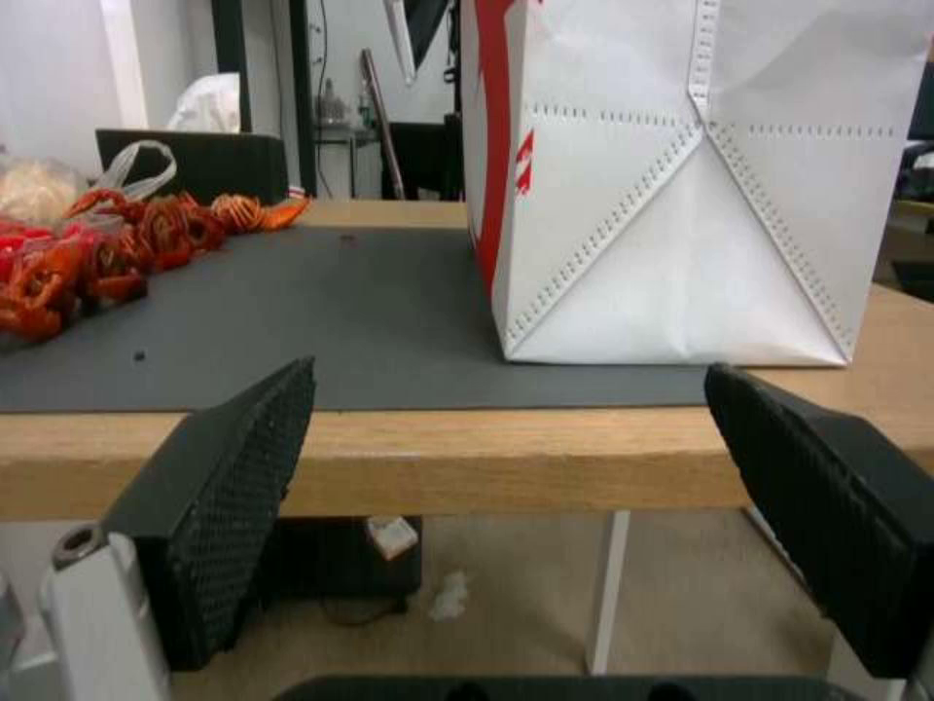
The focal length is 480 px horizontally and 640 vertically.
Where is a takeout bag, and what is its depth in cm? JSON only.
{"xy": [682, 196], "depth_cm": 23.2}
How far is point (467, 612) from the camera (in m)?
1.183
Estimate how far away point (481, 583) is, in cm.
126.5
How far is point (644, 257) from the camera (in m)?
0.238
